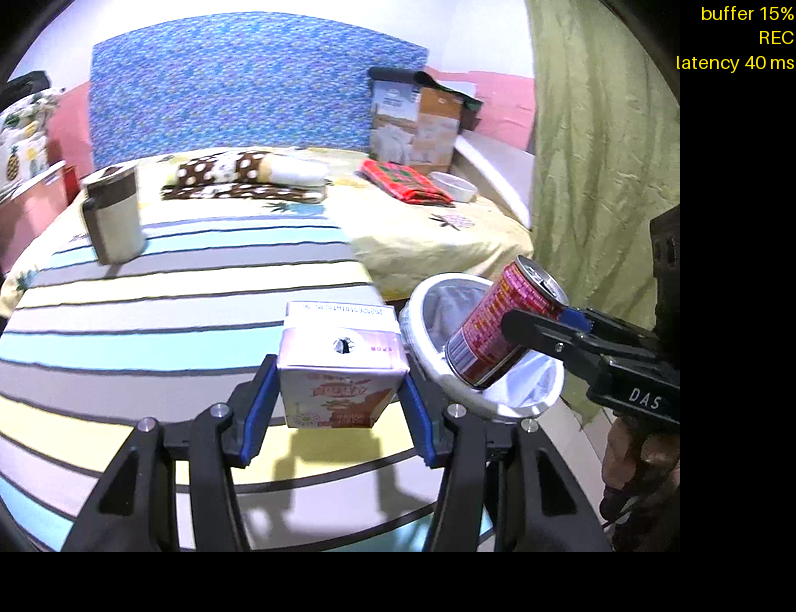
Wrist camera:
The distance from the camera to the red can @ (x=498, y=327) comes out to 13.3 cm.
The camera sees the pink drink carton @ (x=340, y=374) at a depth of 9.6 cm.
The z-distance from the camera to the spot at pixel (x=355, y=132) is 130.8 cm.
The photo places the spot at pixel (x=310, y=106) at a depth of 113.4 cm.
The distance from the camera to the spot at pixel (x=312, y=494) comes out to 14.0 cm.
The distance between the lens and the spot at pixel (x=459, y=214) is 84.6 cm.
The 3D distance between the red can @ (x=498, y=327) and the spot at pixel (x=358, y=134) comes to 152.3 cm.
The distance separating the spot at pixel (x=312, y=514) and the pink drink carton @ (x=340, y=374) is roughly 12.3 cm.
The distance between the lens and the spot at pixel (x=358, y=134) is 132.1 cm.
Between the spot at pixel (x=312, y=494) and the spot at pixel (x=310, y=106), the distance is 151.6 cm.
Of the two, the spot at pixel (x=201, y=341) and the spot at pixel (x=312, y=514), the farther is the spot at pixel (x=201, y=341).
